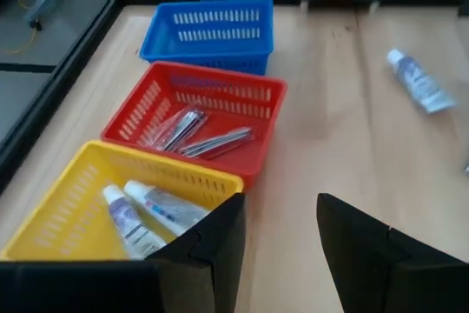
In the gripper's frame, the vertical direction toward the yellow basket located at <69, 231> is down.
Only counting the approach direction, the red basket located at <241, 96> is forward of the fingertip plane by 21.6 cm.
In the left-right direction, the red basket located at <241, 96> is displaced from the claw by 2.9 cm to the left.
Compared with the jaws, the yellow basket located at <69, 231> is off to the left.
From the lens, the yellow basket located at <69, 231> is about 24.4 cm away.
